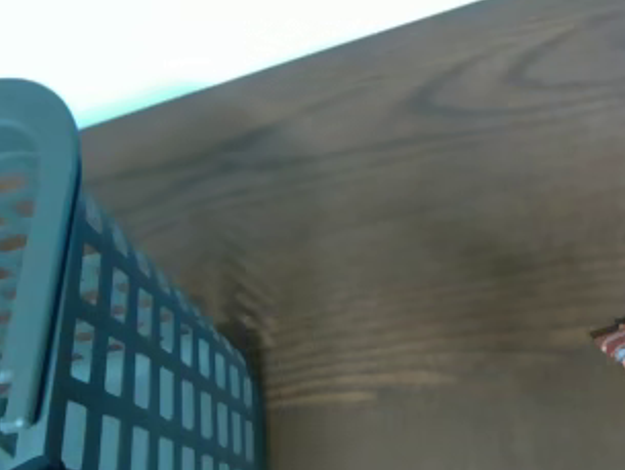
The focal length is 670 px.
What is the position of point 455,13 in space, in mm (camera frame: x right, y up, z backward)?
(137, 210, -630)

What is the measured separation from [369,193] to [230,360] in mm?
194

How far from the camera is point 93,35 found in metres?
0.668

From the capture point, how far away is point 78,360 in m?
0.302

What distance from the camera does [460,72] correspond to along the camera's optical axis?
595 mm

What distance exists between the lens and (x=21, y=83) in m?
0.326

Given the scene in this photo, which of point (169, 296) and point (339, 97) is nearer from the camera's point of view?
point (169, 296)

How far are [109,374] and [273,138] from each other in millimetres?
372

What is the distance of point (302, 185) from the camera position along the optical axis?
605 millimetres

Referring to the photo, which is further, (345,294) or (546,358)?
(345,294)

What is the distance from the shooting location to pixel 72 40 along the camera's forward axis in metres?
0.670

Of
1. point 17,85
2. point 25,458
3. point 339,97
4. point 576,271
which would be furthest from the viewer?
point 339,97

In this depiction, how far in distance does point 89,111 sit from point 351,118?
31.0cm

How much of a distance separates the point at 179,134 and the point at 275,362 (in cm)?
28.3

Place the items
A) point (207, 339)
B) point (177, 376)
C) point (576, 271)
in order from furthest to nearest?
point (576, 271) → point (207, 339) → point (177, 376)

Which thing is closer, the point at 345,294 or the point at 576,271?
the point at 576,271

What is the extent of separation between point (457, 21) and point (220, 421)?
42.5 centimetres

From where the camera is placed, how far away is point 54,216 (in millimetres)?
273

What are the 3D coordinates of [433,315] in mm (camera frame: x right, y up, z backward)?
(92, -61, -497)

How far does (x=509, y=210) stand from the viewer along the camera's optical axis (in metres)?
0.512

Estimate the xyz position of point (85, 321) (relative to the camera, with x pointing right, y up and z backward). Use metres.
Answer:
(-0.097, -0.037, -0.296)

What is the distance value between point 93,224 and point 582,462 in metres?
0.325

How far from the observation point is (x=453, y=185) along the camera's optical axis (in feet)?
1.780
